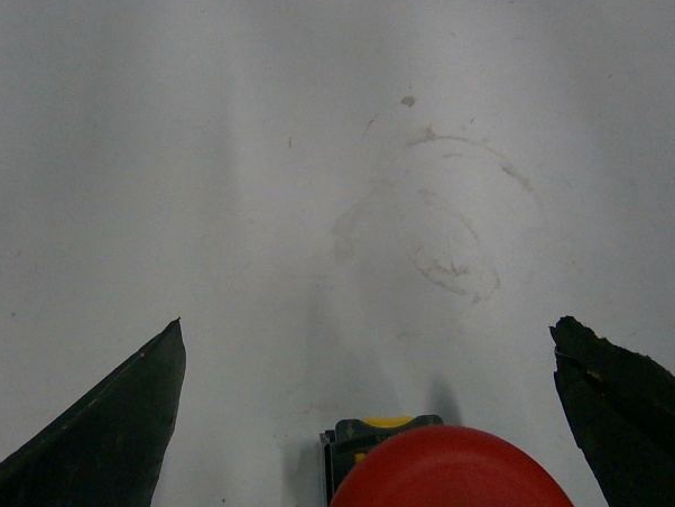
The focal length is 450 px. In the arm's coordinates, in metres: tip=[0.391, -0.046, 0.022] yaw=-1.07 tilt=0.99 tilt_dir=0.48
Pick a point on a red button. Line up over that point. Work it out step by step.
Red button: at (430, 467)
Where the gripper would land: (356, 381)
Gap right in the image ≈ 0.005 m
Gap up in the image ≈ -0.023 m
Image right, in the arm's axes = (cos(yaw), sin(yaw)) = (cos(-1.07), sin(-1.07)) = (0.480, -0.877)
Image up, in the arm's axes = (-sin(yaw), cos(yaw)) = (0.877, 0.480)
Move = gap right × image right + gap up × image up = 0.005 × (0.480, -0.877) + (-0.023) × (0.877, 0.480) = (-0.018, -0.015) m
Goal = tip + move = (0.391, -0.046) + (-0.018, -0.015) = (0.373, -0.061) m
Distance to move = √((-0.018)² + (-0.015)²) = 0.023 m
Already lined up (within 0.02 m)? 0.023 ≥ 0.02, so no
